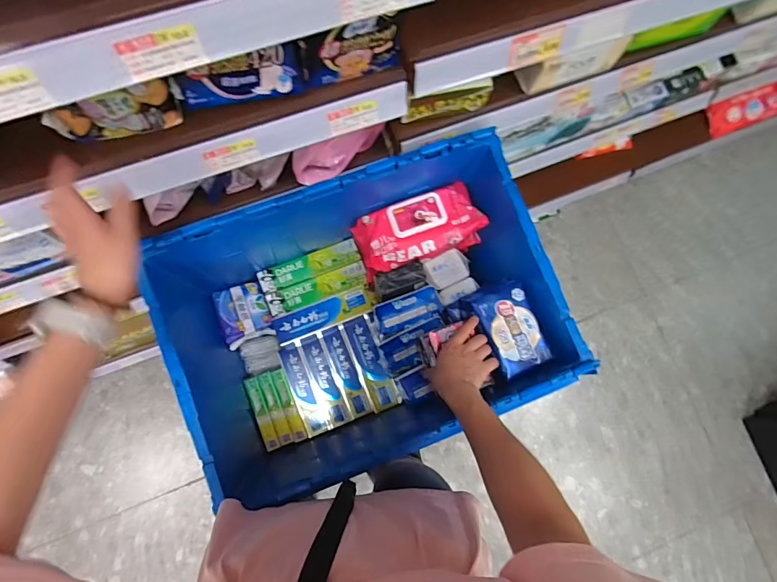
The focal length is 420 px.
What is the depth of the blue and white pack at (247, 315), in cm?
83.1
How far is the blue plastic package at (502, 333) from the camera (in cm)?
70.2
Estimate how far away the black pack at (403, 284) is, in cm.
77.6
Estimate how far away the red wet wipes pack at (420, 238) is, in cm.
76.7
